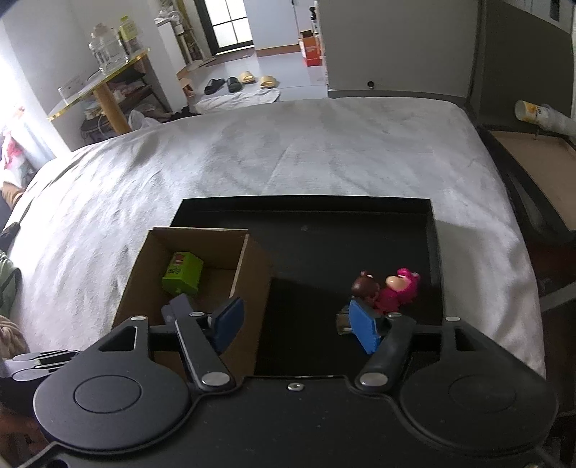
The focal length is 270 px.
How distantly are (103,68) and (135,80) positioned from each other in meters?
0.83

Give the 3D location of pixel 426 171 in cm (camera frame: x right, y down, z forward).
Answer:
(23.8, -12.1, 43.5)

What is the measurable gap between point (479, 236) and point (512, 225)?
79 millimetres

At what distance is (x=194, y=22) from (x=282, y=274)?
3.49 meters

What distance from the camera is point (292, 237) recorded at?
397 mm

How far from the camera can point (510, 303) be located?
26.3 cm

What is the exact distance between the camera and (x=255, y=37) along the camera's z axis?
7.072 feet

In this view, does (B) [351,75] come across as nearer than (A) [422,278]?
No

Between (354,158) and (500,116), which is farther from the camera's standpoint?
(500,116)

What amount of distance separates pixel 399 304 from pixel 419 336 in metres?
0.24

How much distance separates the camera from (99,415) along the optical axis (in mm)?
36

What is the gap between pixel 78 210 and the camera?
0.59 m

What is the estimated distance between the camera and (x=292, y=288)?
35.1 cm

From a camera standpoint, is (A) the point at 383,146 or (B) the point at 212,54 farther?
(B) the point at 212,54

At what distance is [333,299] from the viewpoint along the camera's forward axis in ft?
1.09

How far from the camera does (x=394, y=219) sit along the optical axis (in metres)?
0.38

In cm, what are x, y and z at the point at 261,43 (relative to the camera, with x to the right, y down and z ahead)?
(-34.8, -200.7, 220.9)
